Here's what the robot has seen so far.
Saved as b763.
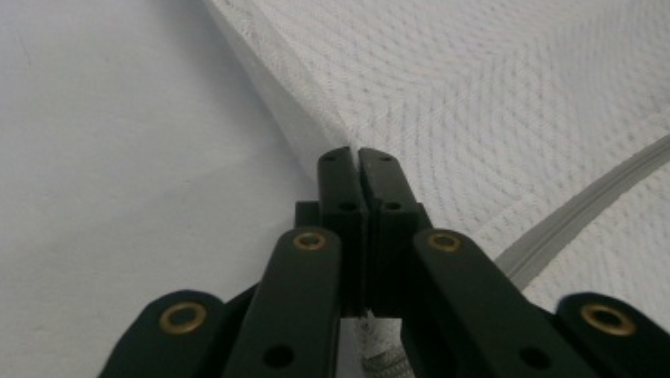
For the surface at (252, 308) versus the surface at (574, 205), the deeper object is the surface at (574, 205).
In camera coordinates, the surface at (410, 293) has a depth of 82 millimetres.
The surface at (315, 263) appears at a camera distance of 72 millimetres.
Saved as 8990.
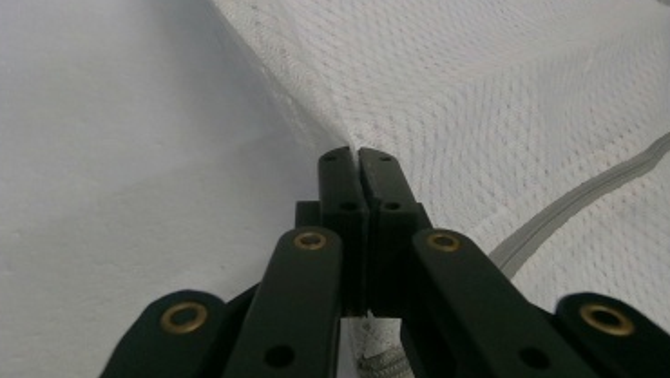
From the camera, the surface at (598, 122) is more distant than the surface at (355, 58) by 54 millimetres.
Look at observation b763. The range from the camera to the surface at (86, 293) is 99 millimetres.
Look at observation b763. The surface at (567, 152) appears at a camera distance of 167 millimetres.
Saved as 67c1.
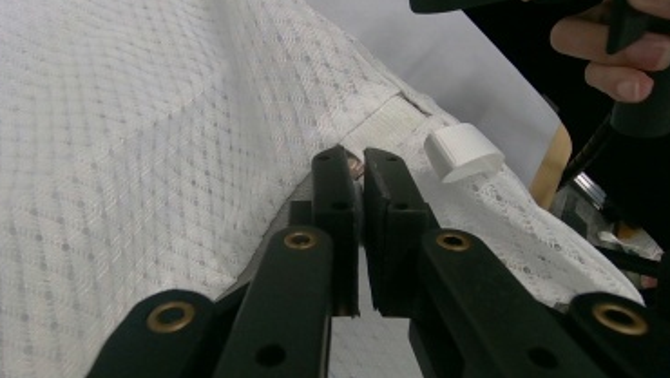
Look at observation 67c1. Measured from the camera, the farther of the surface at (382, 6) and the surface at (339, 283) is the surface at (382, 6).
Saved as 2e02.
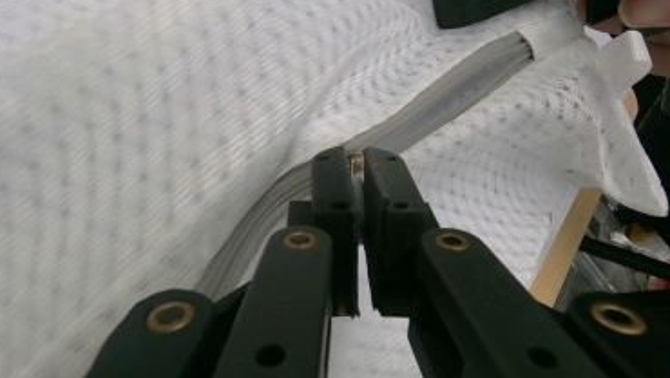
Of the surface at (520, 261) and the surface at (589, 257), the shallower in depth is the surface at (520, 261).
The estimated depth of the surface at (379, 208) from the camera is 86 millimetres.
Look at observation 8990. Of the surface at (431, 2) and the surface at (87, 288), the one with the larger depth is the surface at (431, 2).
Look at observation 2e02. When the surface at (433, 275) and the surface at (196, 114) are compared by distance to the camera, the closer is the surface at (433, 275).
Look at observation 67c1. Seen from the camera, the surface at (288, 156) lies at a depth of 145 millimetres.
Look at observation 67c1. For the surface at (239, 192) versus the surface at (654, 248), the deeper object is the surface at (654, 248).
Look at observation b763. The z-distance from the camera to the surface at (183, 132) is 120 millimetres.
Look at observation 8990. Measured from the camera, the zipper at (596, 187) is 209 millimetres away.
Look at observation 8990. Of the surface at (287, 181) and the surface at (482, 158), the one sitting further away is the surface at (482, 158).
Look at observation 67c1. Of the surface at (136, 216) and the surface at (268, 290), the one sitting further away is the surface at (136, 216).
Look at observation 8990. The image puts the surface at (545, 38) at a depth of 241 millimetres.
